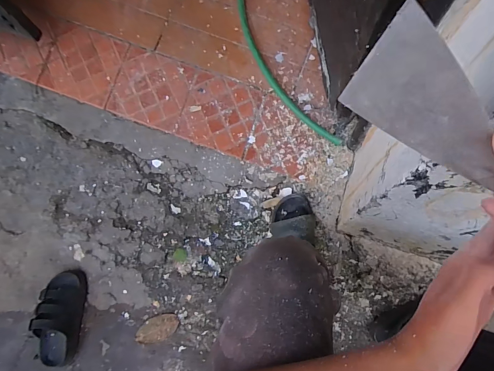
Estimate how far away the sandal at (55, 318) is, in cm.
81.8
